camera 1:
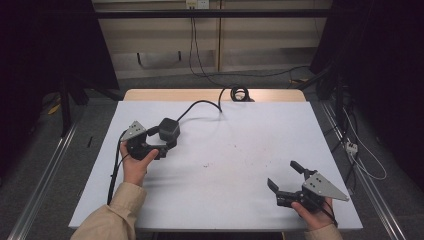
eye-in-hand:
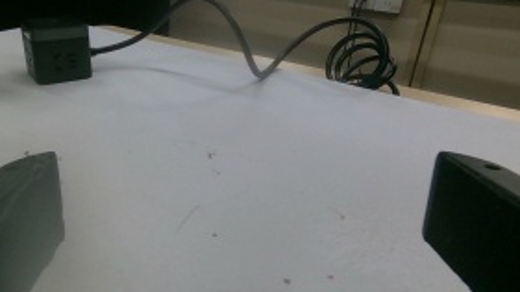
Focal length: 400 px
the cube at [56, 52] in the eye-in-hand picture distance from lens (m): 0.405
